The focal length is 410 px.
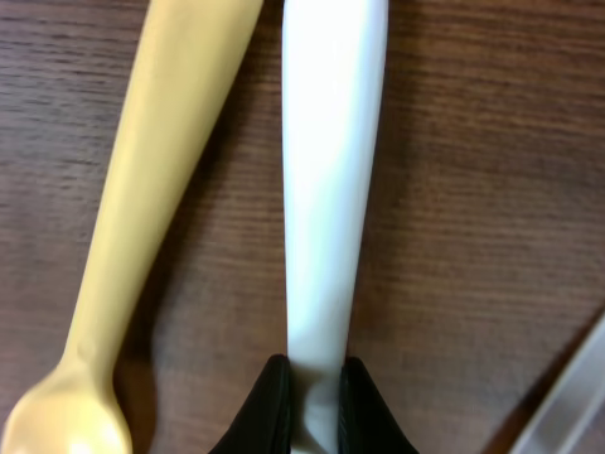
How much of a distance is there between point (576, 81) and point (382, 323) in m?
0.070

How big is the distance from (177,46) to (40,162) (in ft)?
0.163

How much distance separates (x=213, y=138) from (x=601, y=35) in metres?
0.088

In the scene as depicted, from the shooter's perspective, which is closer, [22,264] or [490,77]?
[490,77]

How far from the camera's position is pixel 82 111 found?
0.100m

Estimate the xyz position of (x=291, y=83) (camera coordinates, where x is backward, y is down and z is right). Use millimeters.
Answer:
(-81, -29, -2)

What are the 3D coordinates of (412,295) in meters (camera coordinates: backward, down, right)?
(-0.098, 0.017, 0.027)

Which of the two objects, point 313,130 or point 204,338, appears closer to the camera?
point 313,130

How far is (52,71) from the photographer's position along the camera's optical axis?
10.0 centimetres

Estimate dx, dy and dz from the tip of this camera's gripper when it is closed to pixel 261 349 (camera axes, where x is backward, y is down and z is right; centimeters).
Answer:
(-0.9, -0.3, -1.3)

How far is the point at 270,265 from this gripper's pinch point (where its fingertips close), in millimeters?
28

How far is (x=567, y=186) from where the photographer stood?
90mm

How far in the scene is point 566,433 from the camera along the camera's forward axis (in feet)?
0.322

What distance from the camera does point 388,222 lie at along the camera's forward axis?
0.096 meters

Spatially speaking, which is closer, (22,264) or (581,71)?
(581,71)

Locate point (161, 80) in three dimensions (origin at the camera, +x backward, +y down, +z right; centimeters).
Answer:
(-8.5, -3.0, -2.9)

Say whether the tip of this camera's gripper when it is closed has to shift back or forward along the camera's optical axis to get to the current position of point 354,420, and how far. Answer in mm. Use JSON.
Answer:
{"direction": "back", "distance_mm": 31}

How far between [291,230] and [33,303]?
75 millimetres

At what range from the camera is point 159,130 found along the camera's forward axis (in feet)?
0.284

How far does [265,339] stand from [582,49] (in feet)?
0.322

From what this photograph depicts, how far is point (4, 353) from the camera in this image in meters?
0.113

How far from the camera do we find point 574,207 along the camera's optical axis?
9.0 cm

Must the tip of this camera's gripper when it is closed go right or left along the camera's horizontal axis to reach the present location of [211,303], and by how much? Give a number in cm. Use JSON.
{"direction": "left", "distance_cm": 2.6}

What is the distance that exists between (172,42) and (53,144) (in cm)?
4.4

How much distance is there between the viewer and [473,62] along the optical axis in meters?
0.088
